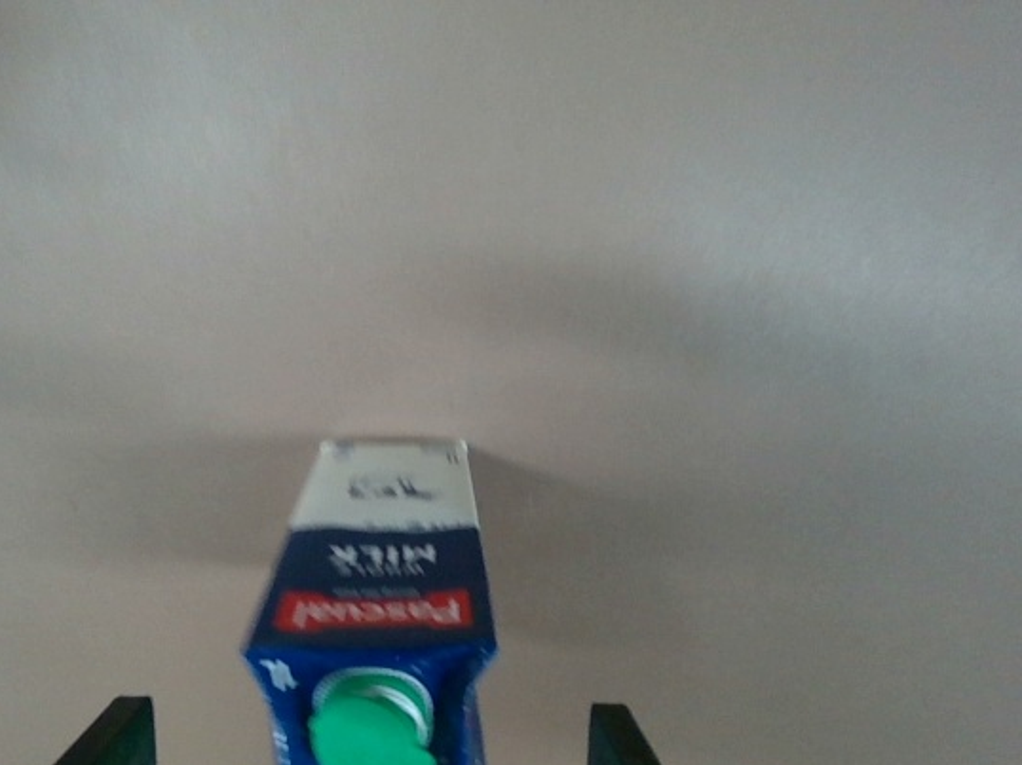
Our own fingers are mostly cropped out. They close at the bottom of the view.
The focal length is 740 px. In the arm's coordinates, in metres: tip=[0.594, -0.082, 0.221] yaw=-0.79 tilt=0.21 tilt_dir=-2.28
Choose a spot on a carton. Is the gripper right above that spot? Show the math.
Carton: pixel (378, 665)
Where the gripper would land: (380, 634)
Error right in the picture: about 0.000 m
Error up in the picture: about -0.004 m
Picture right, in the arm's axes = (cos(yaw), sin(yaw)) = (cos(-0.79), sin(-0.79)) = (0.704, -0.710)
Picture up, in the arm's axes = (-sin(yaw), cos(yaw)) = (0.710, 0.704)
Move = error right * picture right + error up * picture up = 0.000 * (0.704, -0.710) + (-0.004) * (0.710, 0.704) = (-0.003, -0.003) m
New position = tip + move = (0.594, -0.082) + (-0.003, -0.003) = (0.591, -0.085) m
Length of the move = sqrt((-0.003)^2 + (-0.003)^2) = 0.004 m
Lined up (within 0.02 m)? 0.004 < 0.02, so yes
